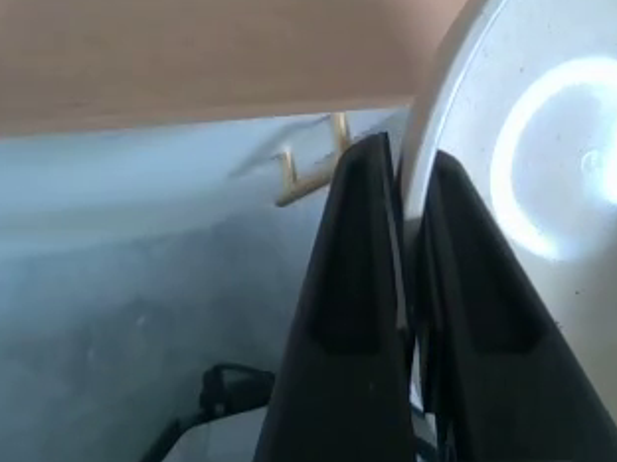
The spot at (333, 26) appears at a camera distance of 19.8 centimetres.
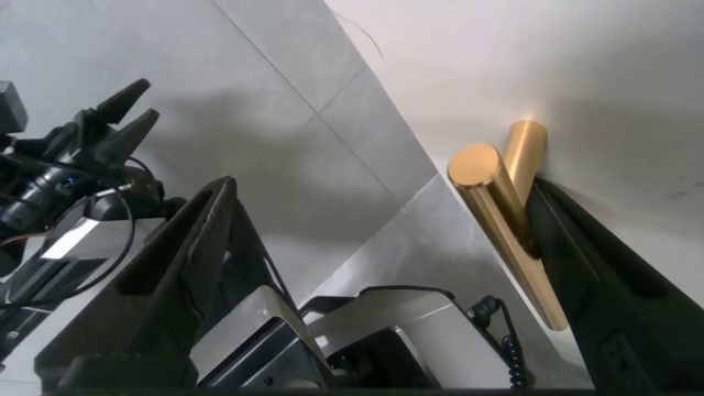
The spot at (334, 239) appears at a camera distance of 106.0 centimetres.
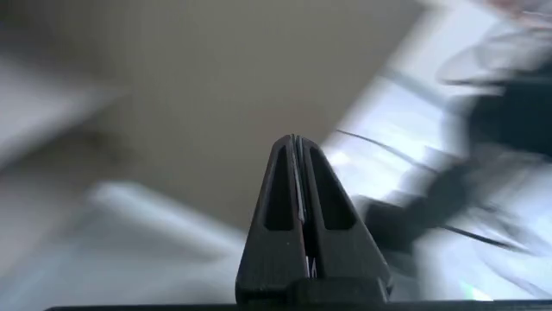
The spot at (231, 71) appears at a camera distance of 45.5 centimetres.
